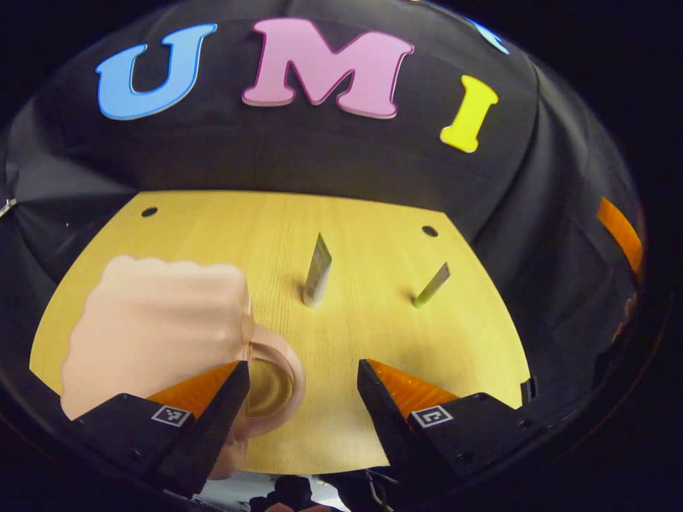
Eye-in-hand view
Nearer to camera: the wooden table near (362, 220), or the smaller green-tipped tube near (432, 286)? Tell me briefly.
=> The smaller green-tipped tube is closer to the camera.
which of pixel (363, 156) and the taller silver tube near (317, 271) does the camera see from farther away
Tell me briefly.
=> Pixel (363, 156) is more distant.
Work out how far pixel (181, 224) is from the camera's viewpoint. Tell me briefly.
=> Looks like 47.2 centimeters.
